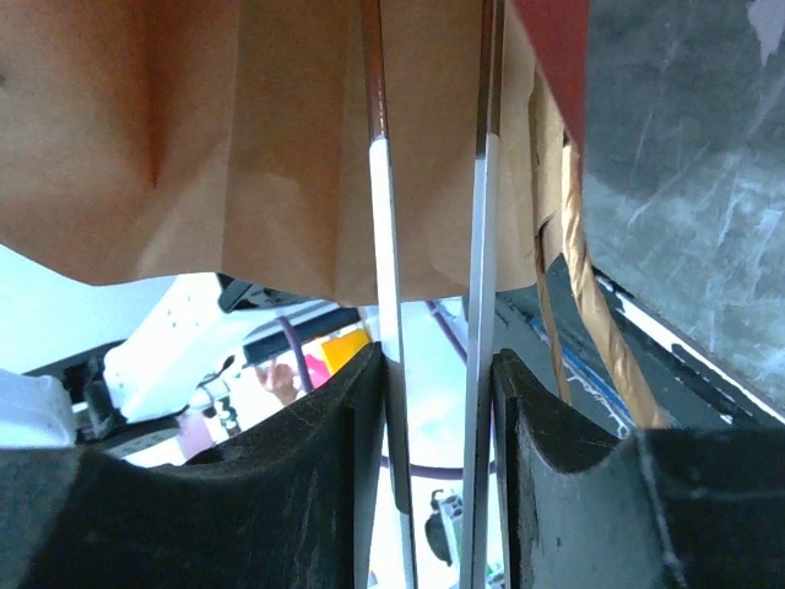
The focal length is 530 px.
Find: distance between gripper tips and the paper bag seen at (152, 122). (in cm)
12.1 cm.

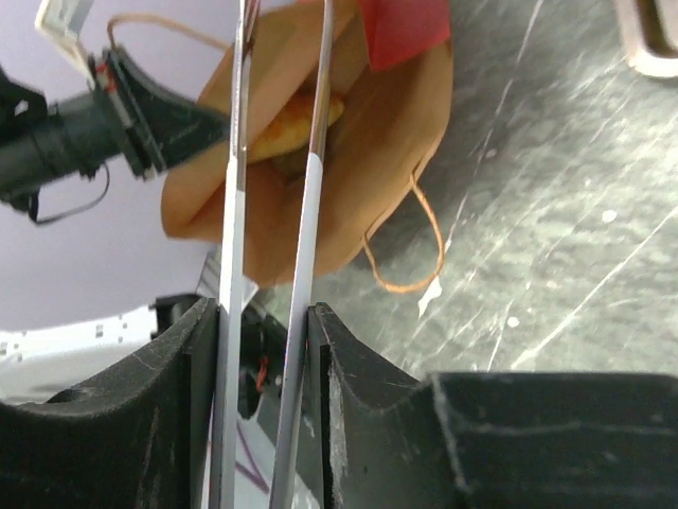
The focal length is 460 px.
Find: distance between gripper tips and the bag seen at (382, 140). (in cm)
32.9 cm.

